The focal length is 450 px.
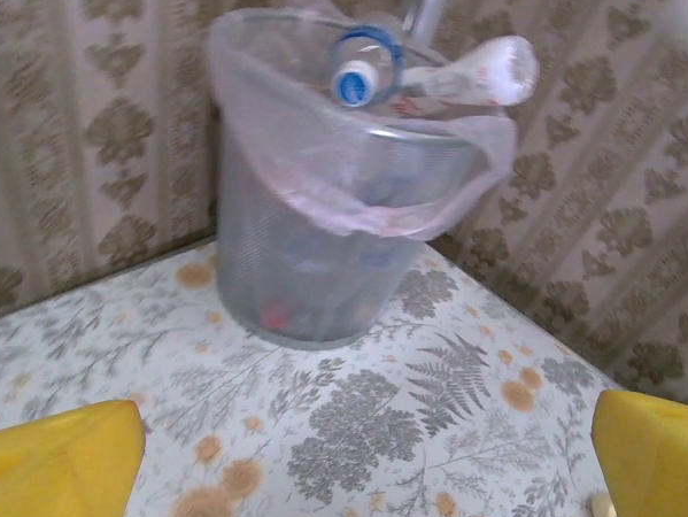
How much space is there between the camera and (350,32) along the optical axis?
1.209 ft

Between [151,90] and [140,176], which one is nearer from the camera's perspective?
[151,90]

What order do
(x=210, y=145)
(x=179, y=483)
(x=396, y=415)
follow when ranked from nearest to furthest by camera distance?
(x=179, y=483)
(x=396, y=415)
(x=210, y=145)

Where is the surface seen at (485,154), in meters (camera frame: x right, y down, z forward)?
(0.107, -0.079, 0.336)

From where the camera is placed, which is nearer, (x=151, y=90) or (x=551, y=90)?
(x=151, y=90)

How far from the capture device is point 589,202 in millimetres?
593

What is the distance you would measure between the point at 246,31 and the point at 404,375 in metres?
0.391

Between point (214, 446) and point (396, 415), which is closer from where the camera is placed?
point (214, 446)

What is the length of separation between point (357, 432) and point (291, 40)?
0.407m

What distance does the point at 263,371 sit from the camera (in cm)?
46.3

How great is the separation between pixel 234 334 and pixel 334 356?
0.112 meters

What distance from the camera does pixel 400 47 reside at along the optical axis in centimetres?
37.8

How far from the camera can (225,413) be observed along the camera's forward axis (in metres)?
0.420

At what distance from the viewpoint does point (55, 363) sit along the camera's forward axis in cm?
41.2

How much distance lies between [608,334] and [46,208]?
72.0cm

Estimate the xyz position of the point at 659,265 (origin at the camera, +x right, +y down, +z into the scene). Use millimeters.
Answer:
(409, 10, 564)

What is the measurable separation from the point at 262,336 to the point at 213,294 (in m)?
0.083

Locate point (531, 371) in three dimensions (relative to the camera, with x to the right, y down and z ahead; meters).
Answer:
(0.239, 0.144, 0.563)

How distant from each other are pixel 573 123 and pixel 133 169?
0.535 meters

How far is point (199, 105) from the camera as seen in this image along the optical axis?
1.575 feet

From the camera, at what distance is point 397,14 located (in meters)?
0.633

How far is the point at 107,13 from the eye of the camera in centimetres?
36.1

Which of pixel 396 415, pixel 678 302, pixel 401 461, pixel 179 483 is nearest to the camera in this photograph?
pixel 179 483
